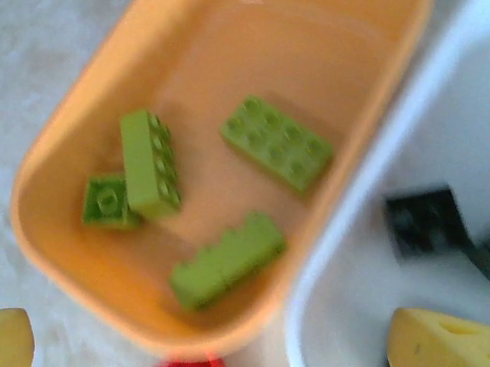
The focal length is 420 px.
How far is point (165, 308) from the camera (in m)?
0.239
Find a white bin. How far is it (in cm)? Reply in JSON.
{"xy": [464, 127], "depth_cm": 23.1}
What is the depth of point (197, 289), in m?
0.214
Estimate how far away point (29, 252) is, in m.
0.213
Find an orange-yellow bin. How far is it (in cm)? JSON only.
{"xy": [300, 14], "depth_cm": 28.8}
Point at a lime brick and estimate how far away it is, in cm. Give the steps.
Location: (106, 203)
Opposite edges: (111, 175), (111, 227)
Size in the image = 227 - 175 = 52 px
True size ≈ 3.4 cm
Distance from the camera = focal length * true size / size in the image = 420 * 3.4 / 52 = 27.5 cm
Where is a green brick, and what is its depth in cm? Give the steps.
Location: (267, 137)
Opposite edges: (233, 113), (320, 171)
Size in the image = sqrt((320 - 233)^2 + (171 - 113)^2) = 105 px
True size ≈ 6.3 cm
Distance from the camera = focal length * true size / size in the image = 420 * 6.3 / 105 = 25.2 cm
